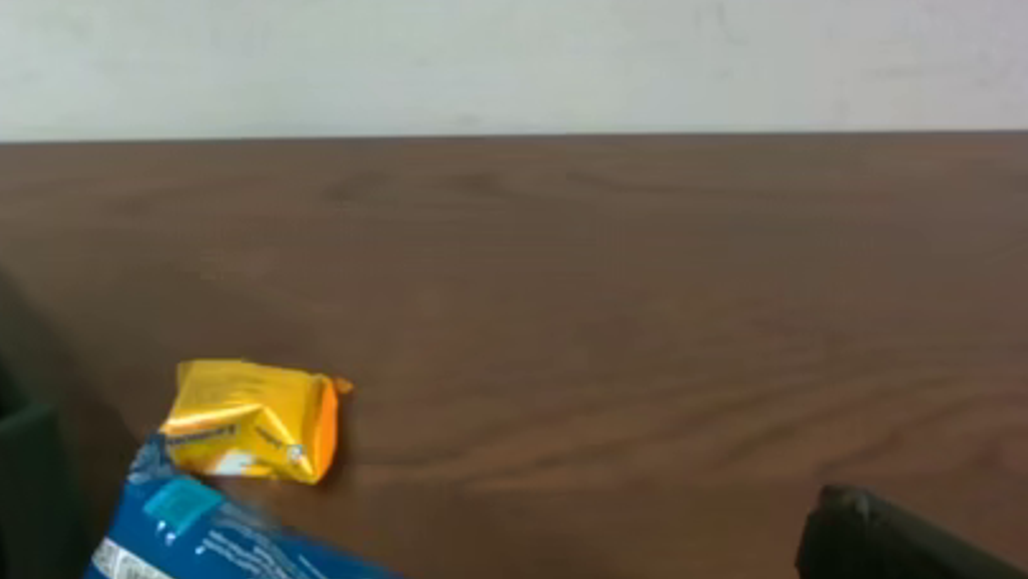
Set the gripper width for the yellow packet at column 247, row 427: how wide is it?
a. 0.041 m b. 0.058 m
a.
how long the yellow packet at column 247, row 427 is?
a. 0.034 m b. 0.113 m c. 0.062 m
c.
